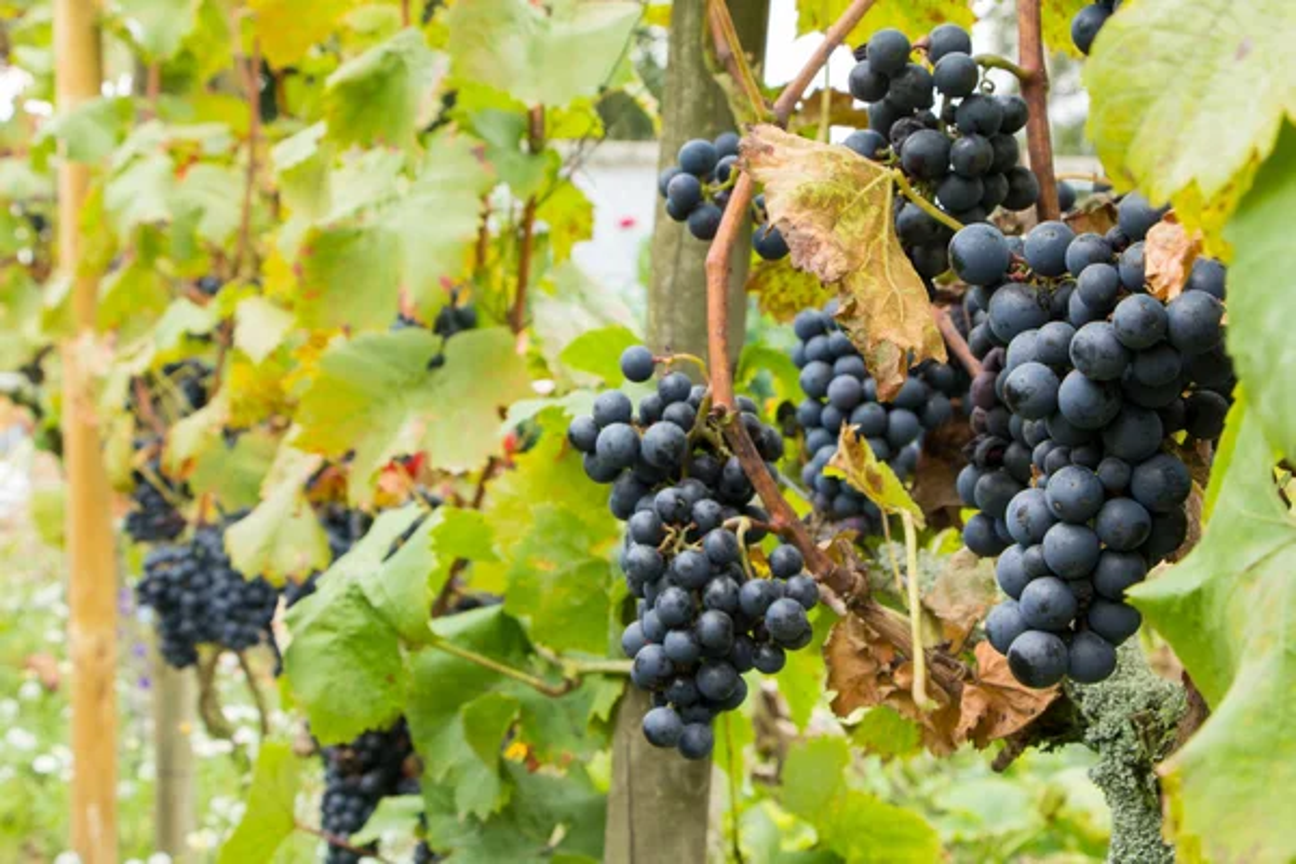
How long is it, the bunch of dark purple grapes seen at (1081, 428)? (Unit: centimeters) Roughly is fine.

14 cm

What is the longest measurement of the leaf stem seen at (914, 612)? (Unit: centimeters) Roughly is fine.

7 cm

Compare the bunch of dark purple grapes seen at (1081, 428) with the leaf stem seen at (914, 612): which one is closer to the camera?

The bunch of dark purple grapes

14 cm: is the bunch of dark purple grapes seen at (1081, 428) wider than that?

No

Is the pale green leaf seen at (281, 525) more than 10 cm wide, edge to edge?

No

